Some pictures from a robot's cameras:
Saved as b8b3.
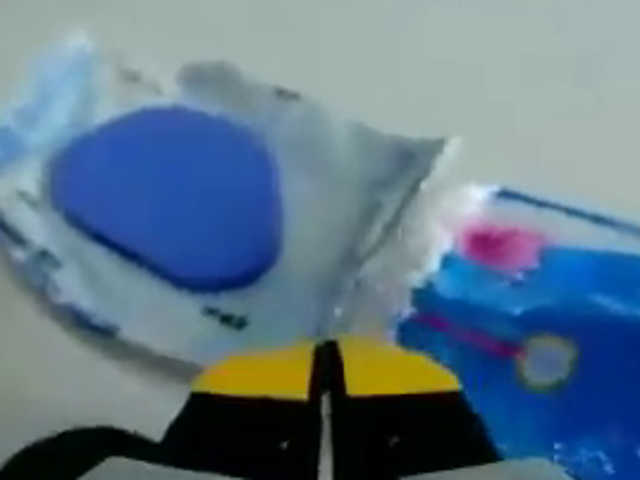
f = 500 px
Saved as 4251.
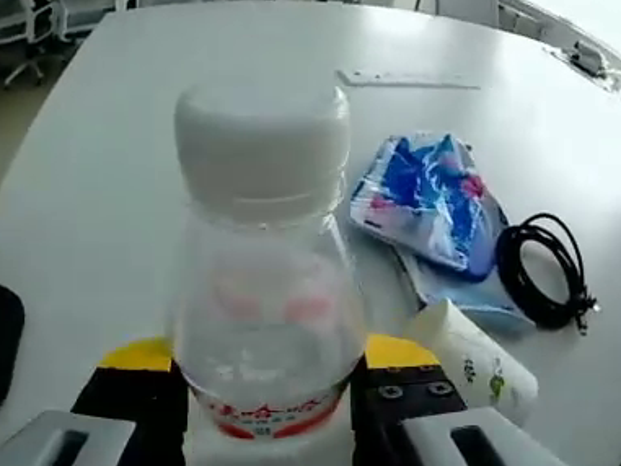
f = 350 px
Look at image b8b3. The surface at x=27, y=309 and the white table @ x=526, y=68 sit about 244 millimetres from each other.
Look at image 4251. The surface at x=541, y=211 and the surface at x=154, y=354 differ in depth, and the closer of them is the surface at x=154, y=354.
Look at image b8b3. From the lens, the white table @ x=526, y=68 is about 214 millimetres away.
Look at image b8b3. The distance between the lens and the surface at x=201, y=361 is 162 millimetres.
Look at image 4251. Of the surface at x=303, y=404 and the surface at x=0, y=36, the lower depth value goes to the surface at x=303, y=404.
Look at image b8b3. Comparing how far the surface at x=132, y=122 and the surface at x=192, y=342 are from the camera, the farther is the surface at x=132, y=122.
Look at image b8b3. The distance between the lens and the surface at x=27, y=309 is 184 millimetres.
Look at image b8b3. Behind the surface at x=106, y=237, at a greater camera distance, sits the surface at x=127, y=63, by 55 millimetres.
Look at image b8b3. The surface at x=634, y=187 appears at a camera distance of 171 millimetres.
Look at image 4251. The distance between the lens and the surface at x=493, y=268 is 255 millimetres.
